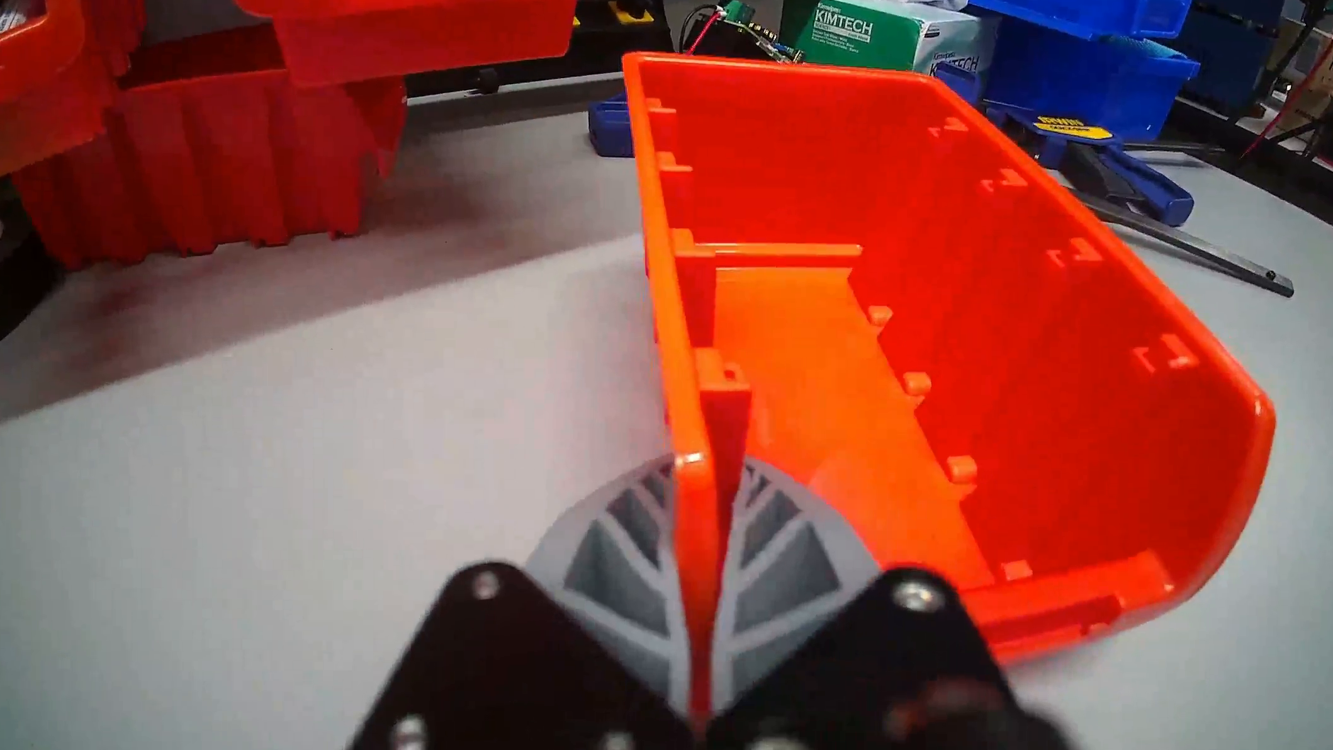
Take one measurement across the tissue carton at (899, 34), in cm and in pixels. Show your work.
Physical size ≈ 15.5 cm
Edge pixels: (782, 24), (995, 43)
Apparent size = sqrt((995 - 782)^2 + (43 - 24)^2) = 214 px
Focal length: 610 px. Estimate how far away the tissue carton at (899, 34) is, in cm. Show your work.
Distance from the camera = focal length * physical size / apparent size = 610 * 15.5 / 214 = 44.2 cm
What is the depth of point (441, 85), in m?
0.400
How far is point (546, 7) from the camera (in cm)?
17.1
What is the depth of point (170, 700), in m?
0.097
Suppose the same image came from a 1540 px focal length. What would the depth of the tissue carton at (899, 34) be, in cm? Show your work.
Distance from the camera = focal length * physical size / apparent size = 1540 * 15.5 / 214 = 111.5 cm
